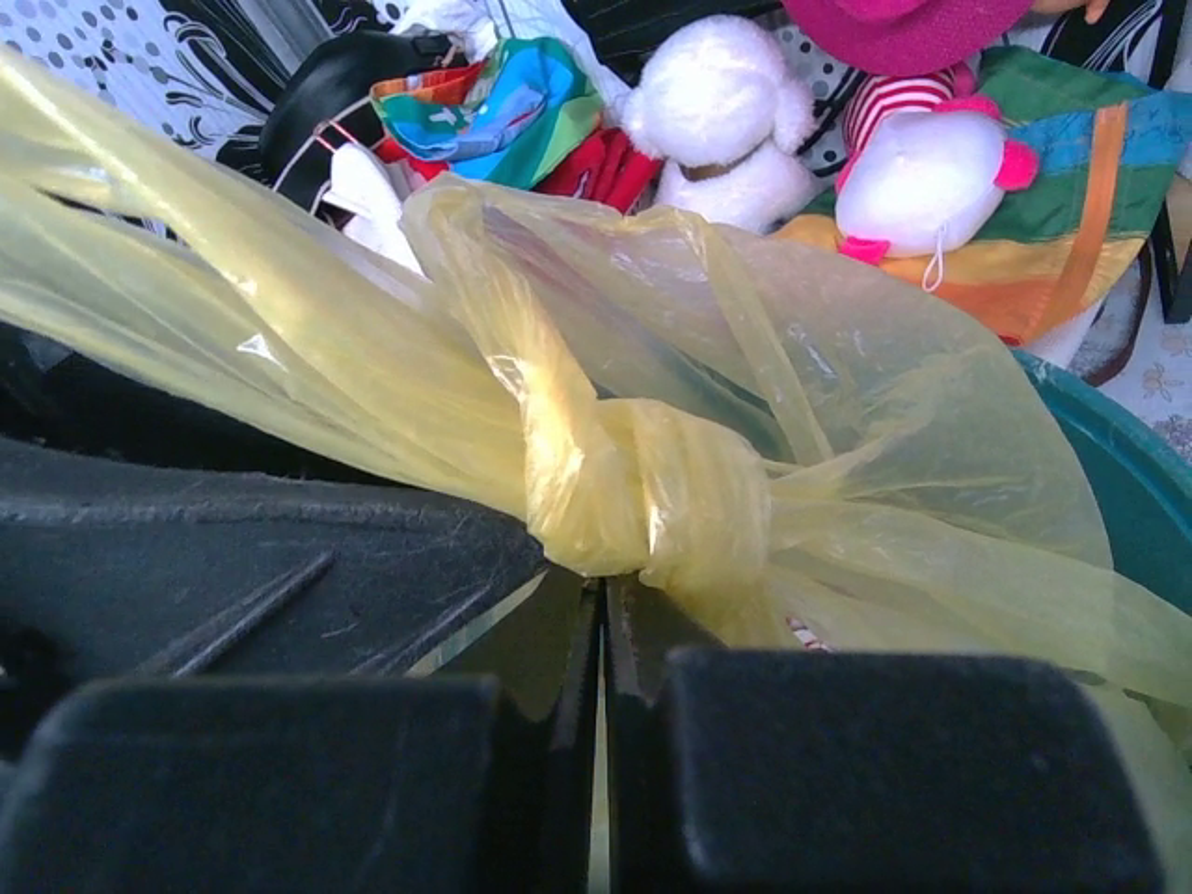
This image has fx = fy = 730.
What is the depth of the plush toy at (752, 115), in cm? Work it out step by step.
True size ≈ 12.6 cm
Endpoints: (661, 157), (808, 91)
Size in pixels = √((808 - 661)² + (157 - 91)²) = 161 px
Depth = focal length · true size / size in pixels = 730 · 12.6 / 161 = 57.1 cm
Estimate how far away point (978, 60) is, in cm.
58.0
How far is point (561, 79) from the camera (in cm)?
68.1
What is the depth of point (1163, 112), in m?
0.480
